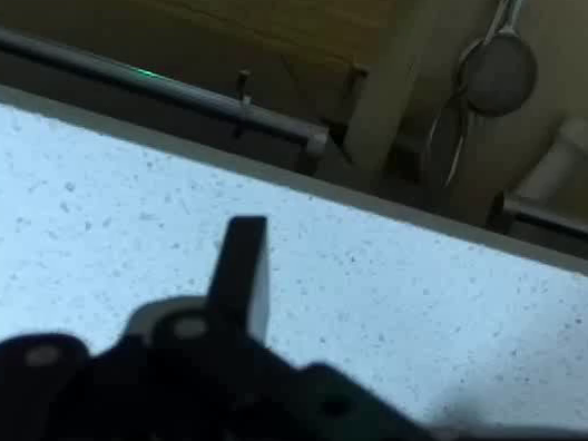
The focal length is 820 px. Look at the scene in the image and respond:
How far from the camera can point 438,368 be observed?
44.4 cm

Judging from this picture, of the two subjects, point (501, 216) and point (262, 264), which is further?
point (501, 216)

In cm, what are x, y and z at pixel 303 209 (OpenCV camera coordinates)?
(0.5, -0.5, 40.5)

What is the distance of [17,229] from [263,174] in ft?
0.390

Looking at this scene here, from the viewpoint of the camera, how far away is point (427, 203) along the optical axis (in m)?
0.556

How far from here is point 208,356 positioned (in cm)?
11.2

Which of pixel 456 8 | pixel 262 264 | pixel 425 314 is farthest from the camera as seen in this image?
pixel 456 8

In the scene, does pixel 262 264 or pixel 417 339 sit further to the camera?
pixel 417 339

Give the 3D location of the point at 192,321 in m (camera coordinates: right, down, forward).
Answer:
(-0.015, 0.014, 0.119)

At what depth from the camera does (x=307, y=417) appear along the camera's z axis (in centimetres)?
9.2

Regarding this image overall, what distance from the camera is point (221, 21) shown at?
1.218m

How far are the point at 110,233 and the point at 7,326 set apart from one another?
0.069 meters

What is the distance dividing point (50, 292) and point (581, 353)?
284mm

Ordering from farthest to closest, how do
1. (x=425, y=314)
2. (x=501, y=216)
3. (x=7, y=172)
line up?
1. (x=501, y=216)
2. (x=425, y=314)
3. (x=7, y=172)

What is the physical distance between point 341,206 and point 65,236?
0.439ft

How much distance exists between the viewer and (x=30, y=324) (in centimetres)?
40.9

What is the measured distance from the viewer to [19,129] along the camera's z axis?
37.7 cm

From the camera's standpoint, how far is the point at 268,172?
1.331 feet

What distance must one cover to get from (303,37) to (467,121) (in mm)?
573

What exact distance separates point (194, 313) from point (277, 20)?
1145 mm

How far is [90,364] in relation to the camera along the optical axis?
0.115 m

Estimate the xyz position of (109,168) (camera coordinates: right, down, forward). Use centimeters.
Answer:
(-8.6, -2.5, 38.8)

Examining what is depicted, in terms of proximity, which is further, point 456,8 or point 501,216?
point 456,8
